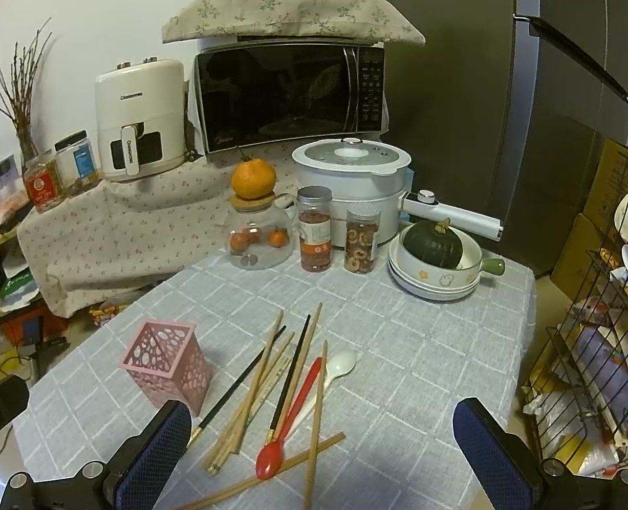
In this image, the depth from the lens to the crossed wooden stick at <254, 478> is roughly 10.7 inches.
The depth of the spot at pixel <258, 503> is 9.8 inches.
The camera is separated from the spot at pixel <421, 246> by 18.9 inches.
